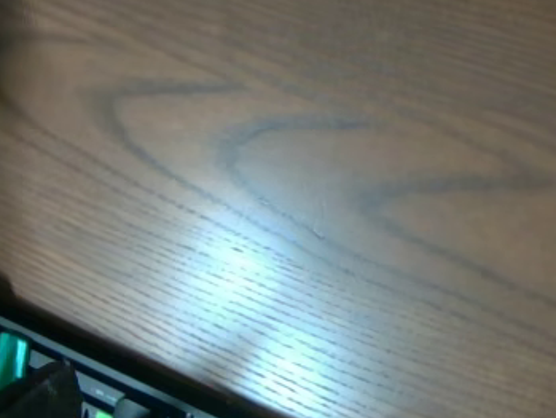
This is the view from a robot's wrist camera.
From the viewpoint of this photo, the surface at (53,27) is 14.7 in away.
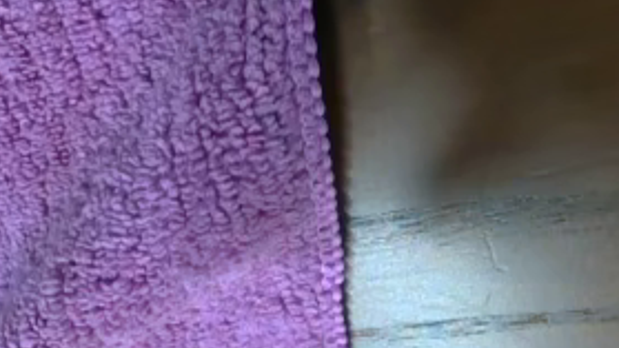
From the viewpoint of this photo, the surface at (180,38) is 4.4 in away.
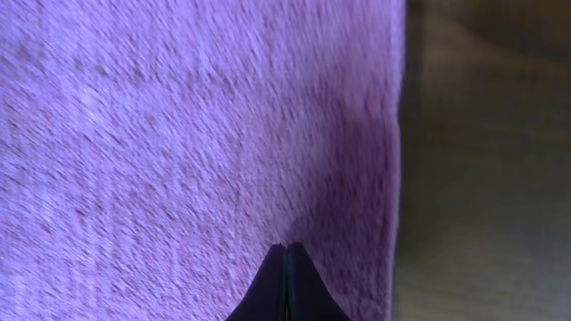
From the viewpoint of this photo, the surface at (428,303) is 4.0 in away.
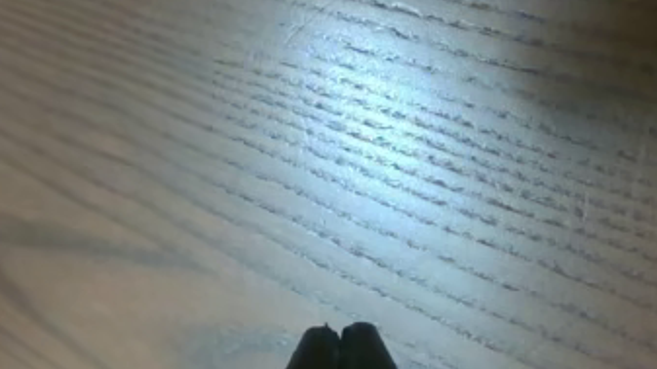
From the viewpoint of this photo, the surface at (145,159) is 6.7 in away.
